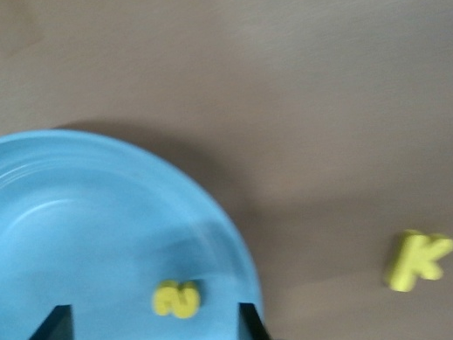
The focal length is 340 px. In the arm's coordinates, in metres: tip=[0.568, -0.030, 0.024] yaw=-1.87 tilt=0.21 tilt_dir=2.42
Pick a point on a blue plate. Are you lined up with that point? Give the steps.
Blue plate: pixel (27, 237)
Going straight down, the gripper lands at: (162, 288)
Gap right in the image ≈ -0.075 m
Gap up in the image ≈ 0.027 m
Image right, in the arm's axes = (cos(yaw), sin(yaw)) = (cos(-1.87), sin(-1.87)) = (-0.295, -0.956)
Image up, in the arm's axes = (-sin(yaw), cos(yaw)) = (0.956, -0.295)
Move = gap right × image right + gap up × image up = -0.075 × (-0.295, -0.956) + 0.027 × (0.956, -0.295) = (0.048, 0.064) m
Target = tip + move = (0.568, -0.030) + (0.048, 0.064) = (0.616, 0.034) m
Length of the move = √(0.048² + 0.064²) = 0.080 m
Lined up (within 0.02 m)? 0.080 ≥ 0.02, so no
